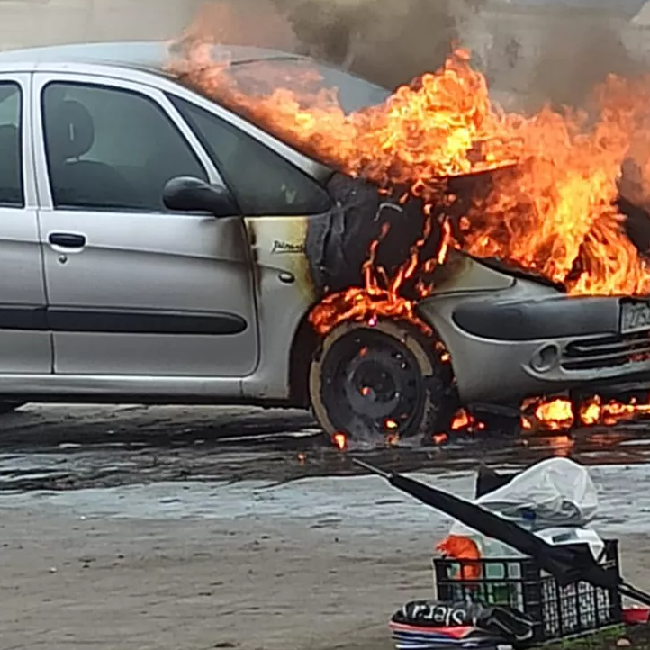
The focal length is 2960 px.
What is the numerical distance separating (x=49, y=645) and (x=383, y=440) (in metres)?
3.67

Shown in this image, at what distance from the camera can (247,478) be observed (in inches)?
473

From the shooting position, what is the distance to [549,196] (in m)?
12.5

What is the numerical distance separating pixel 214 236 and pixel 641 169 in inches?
77.4

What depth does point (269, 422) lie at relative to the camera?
44.6 feet

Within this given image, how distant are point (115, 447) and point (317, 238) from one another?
159cm

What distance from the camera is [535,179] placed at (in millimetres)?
12459

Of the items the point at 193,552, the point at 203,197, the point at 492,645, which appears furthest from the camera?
the point at 203,197

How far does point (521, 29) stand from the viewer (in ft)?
45.5

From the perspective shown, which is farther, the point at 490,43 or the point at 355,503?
the point at 490,43

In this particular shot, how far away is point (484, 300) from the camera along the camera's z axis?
12.1 meters

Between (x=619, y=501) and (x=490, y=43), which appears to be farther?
(x=490, y=43)

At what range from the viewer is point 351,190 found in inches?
479

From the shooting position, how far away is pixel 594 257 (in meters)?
12.5

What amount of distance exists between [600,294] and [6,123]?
2.65 m

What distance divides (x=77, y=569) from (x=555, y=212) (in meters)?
3.22

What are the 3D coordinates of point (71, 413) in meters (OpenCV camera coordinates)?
(-1.23, 0.43, 14.32)

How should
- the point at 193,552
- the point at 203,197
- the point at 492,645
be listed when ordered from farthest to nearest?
the point at 203,197, the point at 193,552, the point at 492,645

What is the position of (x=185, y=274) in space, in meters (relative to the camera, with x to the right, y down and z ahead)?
(-0.58, -0.21, 12.26)

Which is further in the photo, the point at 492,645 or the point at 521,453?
the point at 521,453

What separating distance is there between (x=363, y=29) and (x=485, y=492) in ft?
16.8

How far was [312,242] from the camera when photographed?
12135mm

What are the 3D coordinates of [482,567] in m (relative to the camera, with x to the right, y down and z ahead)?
(0.44, 0.68, 8.27)
